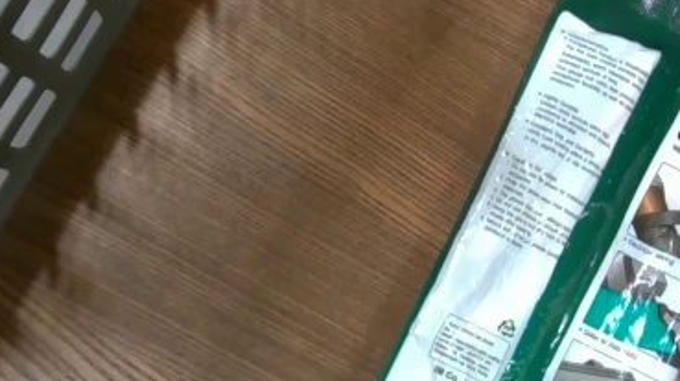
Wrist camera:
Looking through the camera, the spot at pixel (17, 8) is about 8 in away.
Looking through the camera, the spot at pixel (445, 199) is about 11 in away.
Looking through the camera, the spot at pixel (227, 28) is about 12 in away.
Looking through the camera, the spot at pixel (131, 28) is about 12 in away.
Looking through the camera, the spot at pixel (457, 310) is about 11 in away.
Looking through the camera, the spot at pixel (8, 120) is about 9 in away.
